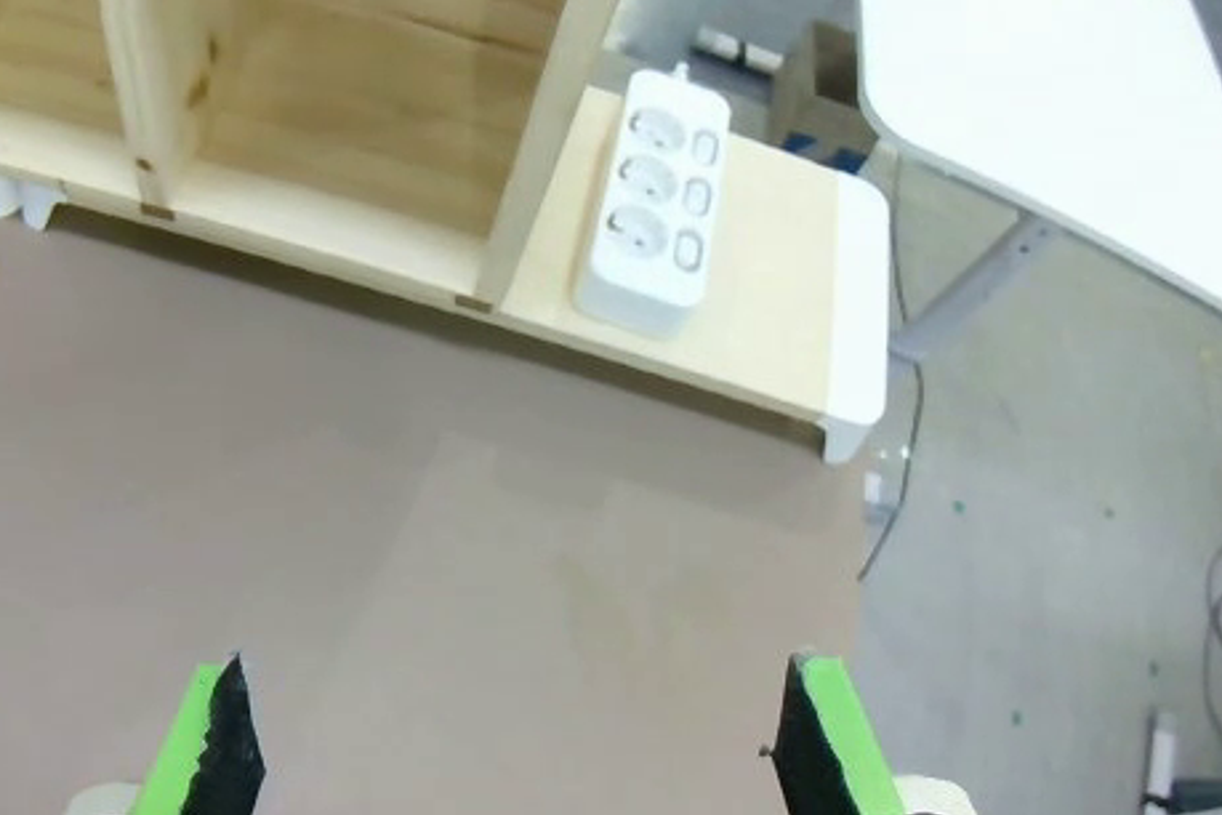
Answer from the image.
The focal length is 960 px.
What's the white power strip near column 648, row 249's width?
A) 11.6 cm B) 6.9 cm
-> B
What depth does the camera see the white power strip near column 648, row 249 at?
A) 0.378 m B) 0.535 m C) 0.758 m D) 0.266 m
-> B
